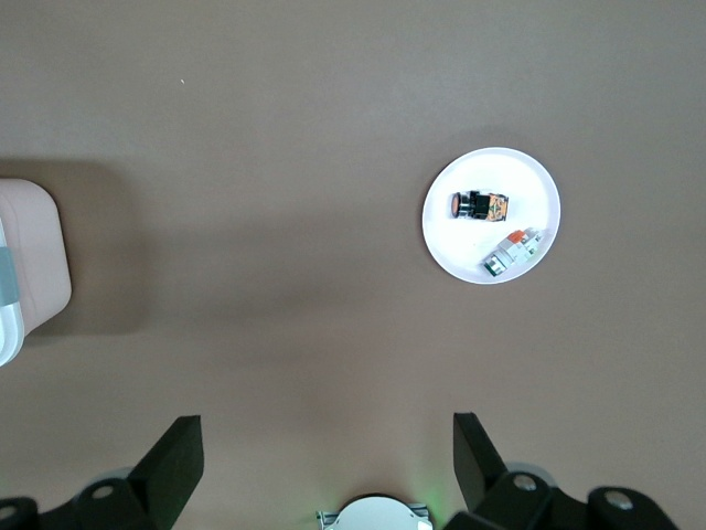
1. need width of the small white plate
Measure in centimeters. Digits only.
18.5
